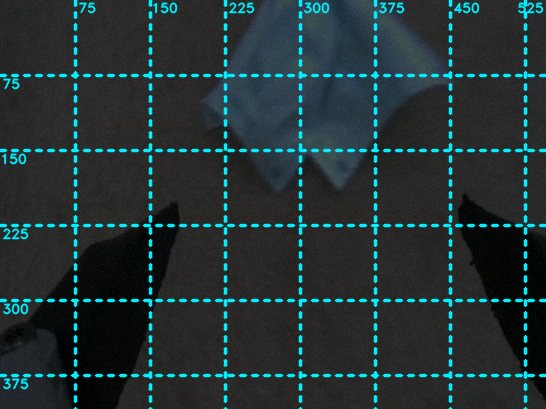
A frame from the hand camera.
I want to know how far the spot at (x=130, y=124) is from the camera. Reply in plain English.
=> Relative to the camera, the spot at (x=130, y=124) sits at a depth of 25.8 centimeters.
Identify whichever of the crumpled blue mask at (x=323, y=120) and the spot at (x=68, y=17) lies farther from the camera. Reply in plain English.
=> Checking the crumpled blue mask at (x=323, y=120) against the spot at (x=68, y=17), the farther from the camera turns out to be the spot at (x=68, y=17).
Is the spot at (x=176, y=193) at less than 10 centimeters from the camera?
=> nope
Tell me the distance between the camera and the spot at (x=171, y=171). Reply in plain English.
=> The camera sees the spot at (x=171, y=171) at a depth of 24.9 centimeters.
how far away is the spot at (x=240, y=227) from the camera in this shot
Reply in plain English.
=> Along the camera's viewing axis, the spot at (x=240, y=227) is 23.6 centimeters out.
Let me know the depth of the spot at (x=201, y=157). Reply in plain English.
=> The distance between the lens and the spot at (x=201, y=157) is 24.4 centimeters.
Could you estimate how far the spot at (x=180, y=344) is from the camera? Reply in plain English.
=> The spot at (x=180, y=344) has a depth from the camera of 24.1 centimeters.
